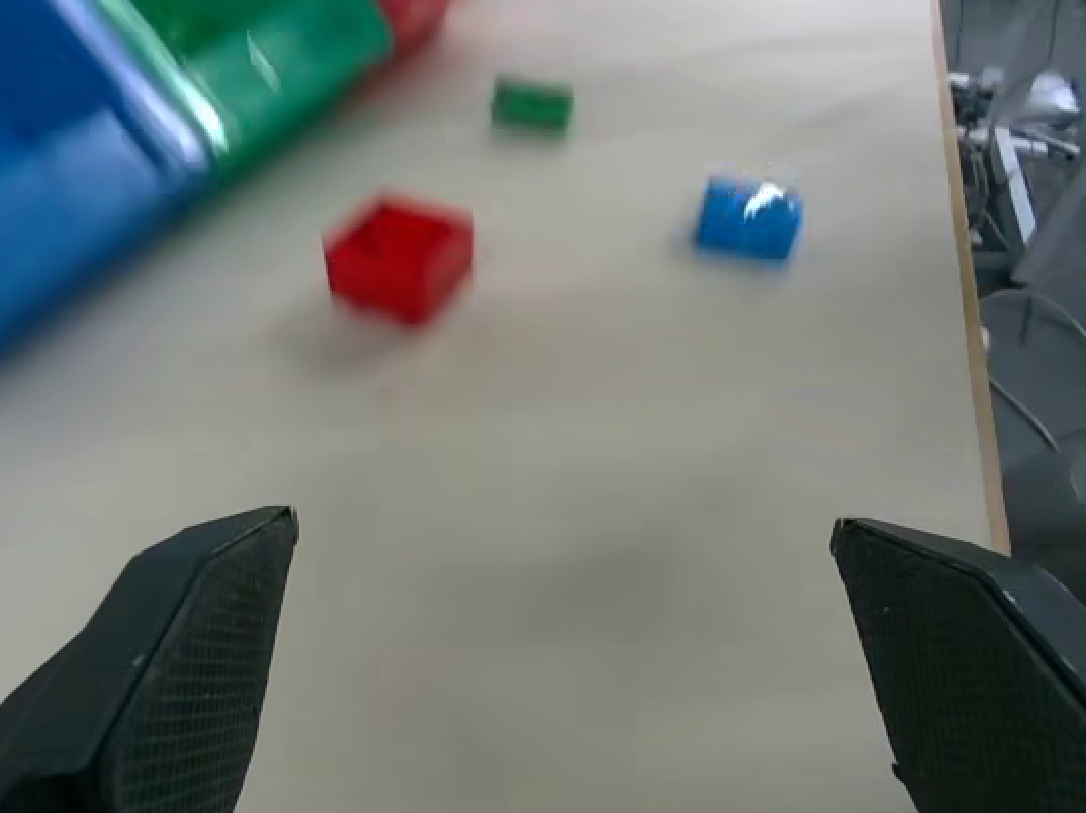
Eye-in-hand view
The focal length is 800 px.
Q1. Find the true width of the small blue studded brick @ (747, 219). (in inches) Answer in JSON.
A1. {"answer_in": 1.2}

